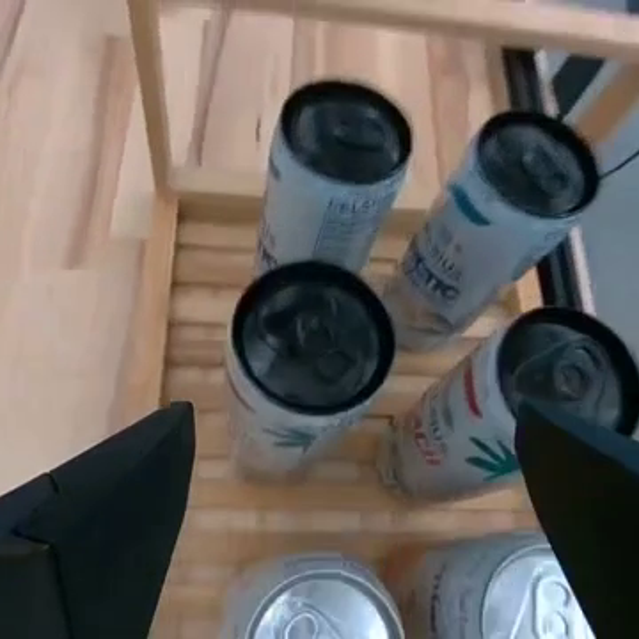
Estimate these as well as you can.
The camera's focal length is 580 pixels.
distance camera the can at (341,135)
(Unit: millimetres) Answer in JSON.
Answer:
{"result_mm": 231}
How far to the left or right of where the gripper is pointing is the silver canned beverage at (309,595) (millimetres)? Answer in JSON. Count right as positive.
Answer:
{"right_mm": -10}
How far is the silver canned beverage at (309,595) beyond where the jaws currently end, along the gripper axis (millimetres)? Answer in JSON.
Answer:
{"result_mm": 55}
